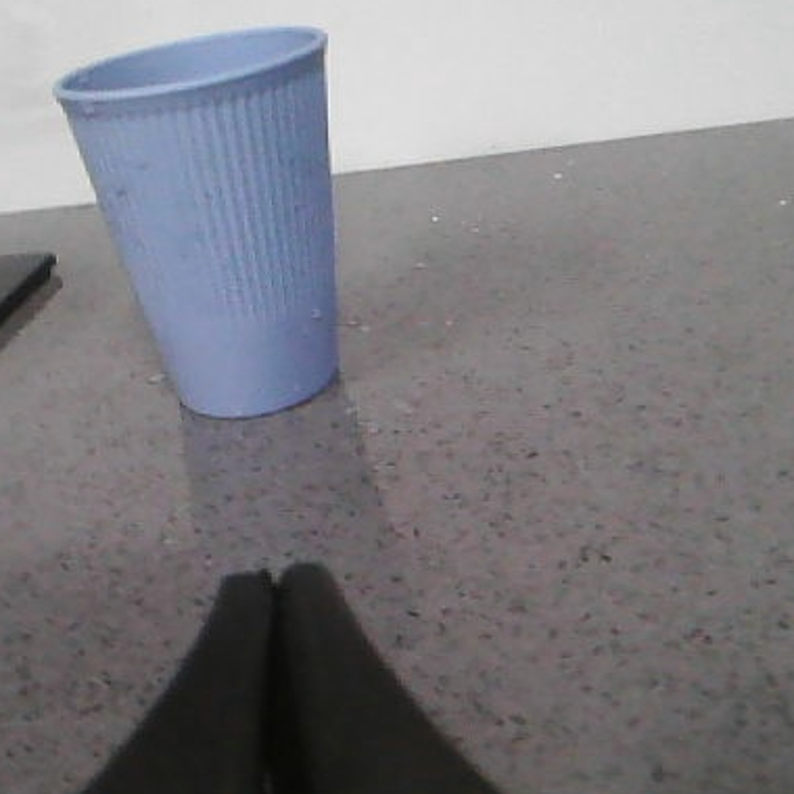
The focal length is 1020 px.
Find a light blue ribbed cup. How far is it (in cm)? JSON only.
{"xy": [201, 132], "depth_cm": 27.5}
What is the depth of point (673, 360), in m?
0.312
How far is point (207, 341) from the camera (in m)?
0.313
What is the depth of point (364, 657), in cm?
8.6
